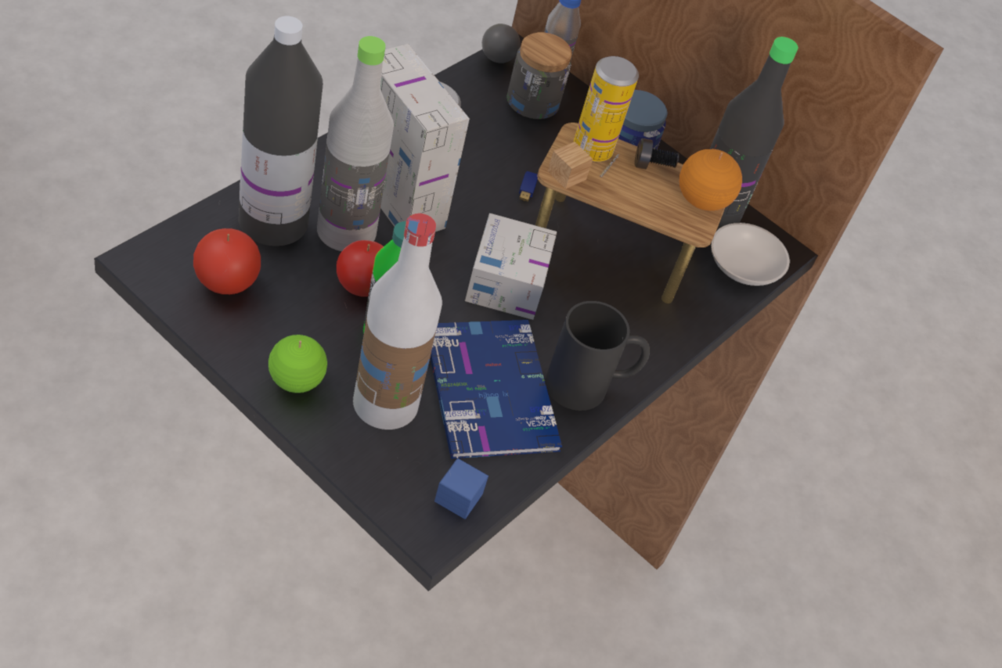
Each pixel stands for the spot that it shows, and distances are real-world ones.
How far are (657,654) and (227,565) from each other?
2.550ft

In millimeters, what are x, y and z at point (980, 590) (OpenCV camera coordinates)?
(932, 500, 2624)

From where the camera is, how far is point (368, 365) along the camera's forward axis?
147.7 centimetres

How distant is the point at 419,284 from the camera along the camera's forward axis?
138.5 centimetres

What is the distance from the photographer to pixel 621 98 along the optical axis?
1.630 m

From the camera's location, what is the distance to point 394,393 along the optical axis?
1492 millimetres

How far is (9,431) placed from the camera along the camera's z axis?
96.65 inches

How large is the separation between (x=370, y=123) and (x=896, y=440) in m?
1.672

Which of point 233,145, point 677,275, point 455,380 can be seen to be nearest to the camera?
point 455,380

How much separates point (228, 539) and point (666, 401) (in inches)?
32.02

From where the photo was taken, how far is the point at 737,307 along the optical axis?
1.771 metres

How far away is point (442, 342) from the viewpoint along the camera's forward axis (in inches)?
64.11

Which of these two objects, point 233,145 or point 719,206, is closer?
point 719,206

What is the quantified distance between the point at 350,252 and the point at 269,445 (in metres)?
0.994

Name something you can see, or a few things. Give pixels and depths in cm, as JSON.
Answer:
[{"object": "bowl", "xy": [749, 254], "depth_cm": 183.2}, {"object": "book", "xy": [492, 389], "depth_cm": 159.6}]

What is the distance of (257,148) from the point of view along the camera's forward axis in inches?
61.92

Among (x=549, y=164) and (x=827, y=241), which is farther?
(x=827, y=241)

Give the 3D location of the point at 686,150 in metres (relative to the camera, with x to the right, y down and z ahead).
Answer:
(0.267, -0.264, 1.941)
